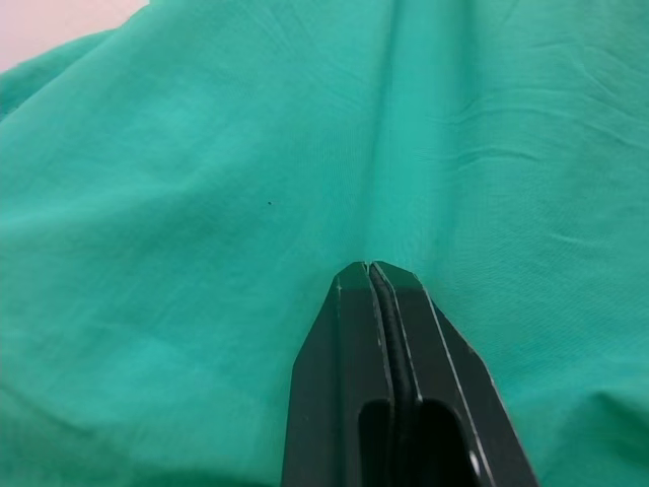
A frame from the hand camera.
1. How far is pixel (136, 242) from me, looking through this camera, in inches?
About 3.1 inches
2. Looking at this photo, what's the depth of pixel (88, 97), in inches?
About 3.4 inches
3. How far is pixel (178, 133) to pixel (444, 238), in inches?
About 2.6 inches
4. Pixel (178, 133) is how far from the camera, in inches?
About 3.5 inches
